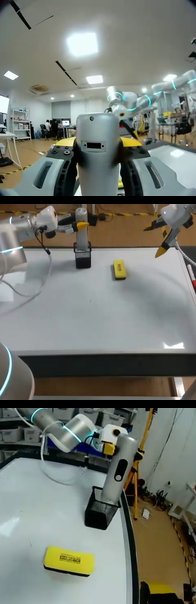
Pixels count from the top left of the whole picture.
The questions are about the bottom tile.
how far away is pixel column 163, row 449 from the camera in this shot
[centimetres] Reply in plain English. Looking through the camera, pixel column 163, row 449 is about 218.8 cm away.
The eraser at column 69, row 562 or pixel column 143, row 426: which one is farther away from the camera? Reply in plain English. Ranking the eraser at column 69, row 562 and pixel column 143, row 426 by depth, the farther comes out as pixel column 143, row 426.
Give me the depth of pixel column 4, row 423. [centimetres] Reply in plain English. The z-distance from the camera to pixel column 4, row 423 is 160.5 cm.
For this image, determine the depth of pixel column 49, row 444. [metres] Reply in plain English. The camera is separated from pixel column 49, row 444 by 1.695 m.
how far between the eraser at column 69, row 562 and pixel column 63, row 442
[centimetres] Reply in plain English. distance from the eraser at column 69, row 562 to pixel column 63, row 442 is roughly 43.3 cm
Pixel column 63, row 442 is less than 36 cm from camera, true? no
